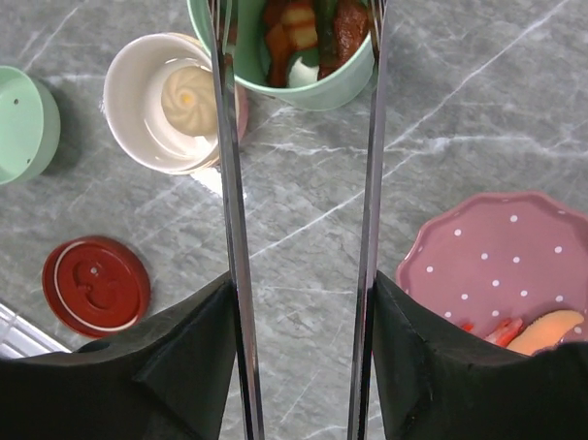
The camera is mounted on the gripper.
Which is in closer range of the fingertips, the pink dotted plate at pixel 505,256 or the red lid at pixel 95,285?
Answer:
The pink dotted plate
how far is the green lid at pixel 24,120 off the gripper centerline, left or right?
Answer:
Left: 29.3 centimetres
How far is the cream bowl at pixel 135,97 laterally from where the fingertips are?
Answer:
Left: 16.1 centimetres
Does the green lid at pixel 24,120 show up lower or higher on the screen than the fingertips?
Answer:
Higher
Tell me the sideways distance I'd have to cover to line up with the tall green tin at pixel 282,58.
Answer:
Left: 2.3 centimetres
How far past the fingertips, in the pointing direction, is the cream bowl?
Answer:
22.8 centimetres
